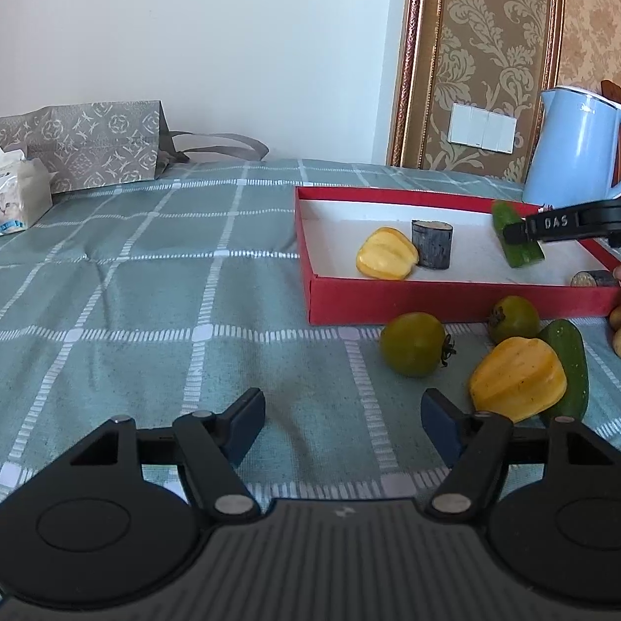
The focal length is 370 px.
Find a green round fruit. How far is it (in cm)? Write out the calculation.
Position in the image: (415, 342)
Opposite edges: (385, 361), (444, 328)
Size in the image = √((444 − 385)² + (361 − 328)²) = 68 px
Physical size ≈ 3.6 cm
Distance = focal length × physical size / size in the image = 370 × 3.6 / 68 = 19.6 cm
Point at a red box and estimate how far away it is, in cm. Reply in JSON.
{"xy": [335, 297], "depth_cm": 22.0}
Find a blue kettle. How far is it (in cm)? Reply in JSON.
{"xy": [572, 165], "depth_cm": 49.5}
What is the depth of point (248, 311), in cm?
23.6
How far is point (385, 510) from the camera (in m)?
0.059
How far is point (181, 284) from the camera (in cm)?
25.3
